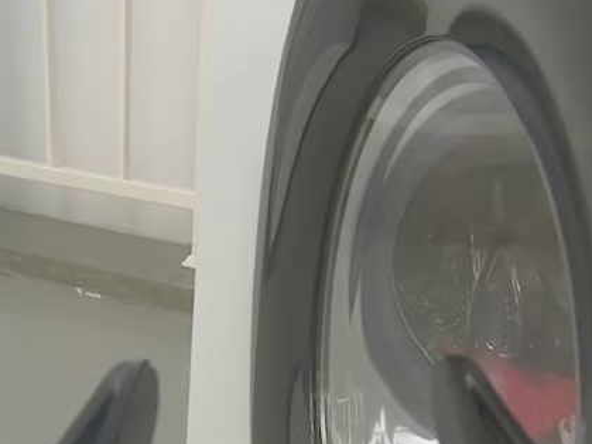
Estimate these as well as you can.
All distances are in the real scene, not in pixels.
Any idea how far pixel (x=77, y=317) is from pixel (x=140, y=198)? 27.6 cm
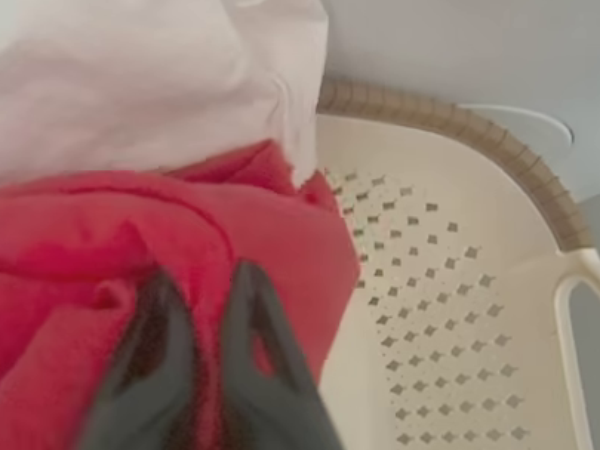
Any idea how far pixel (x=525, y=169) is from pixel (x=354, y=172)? 6.9 cm
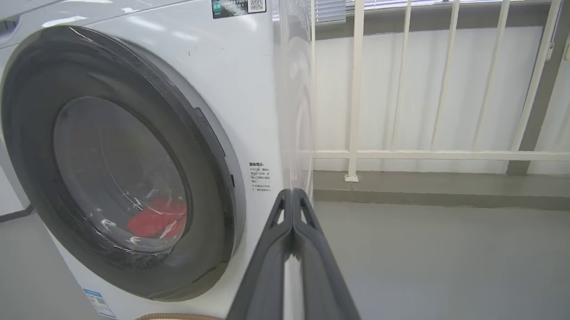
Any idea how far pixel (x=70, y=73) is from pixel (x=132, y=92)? 10.8 cm
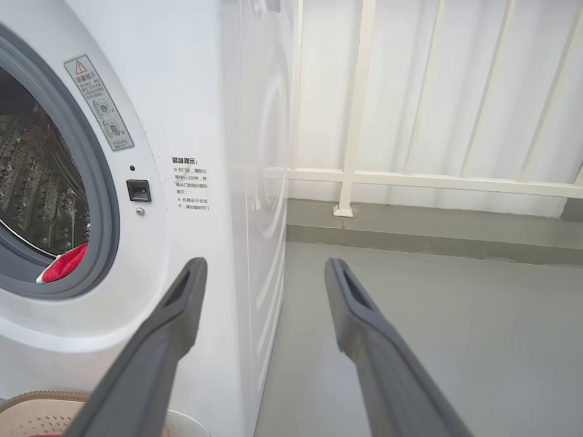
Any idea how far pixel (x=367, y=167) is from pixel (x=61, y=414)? 102.1 cm
